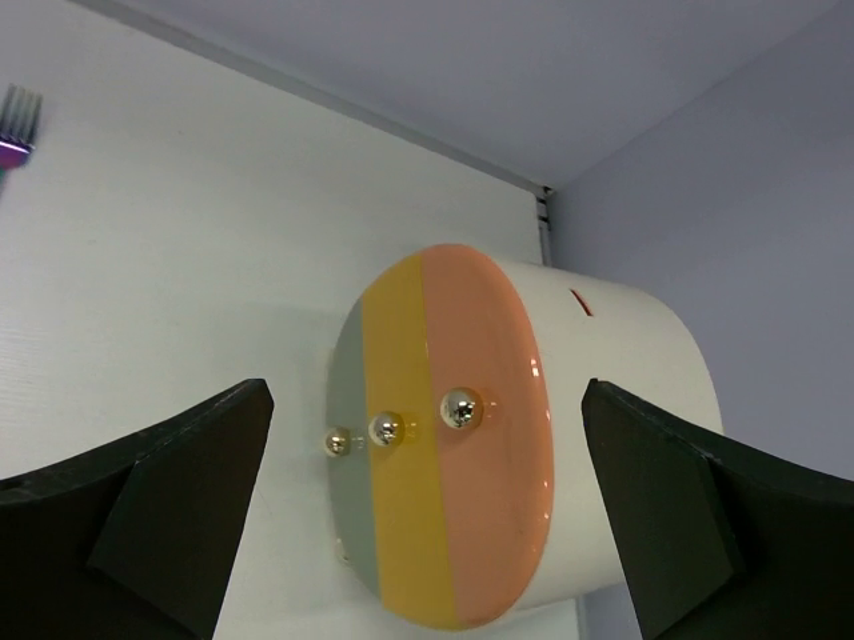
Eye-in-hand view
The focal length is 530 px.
How far must the jaws travel forward to reach the level of the larger shiny knob @ x=461, y=410? A rough figure will do.
0.06 m
If you want to line up with the larger shiny knob @ x=461, y=410, is it a left or a right move?
Right
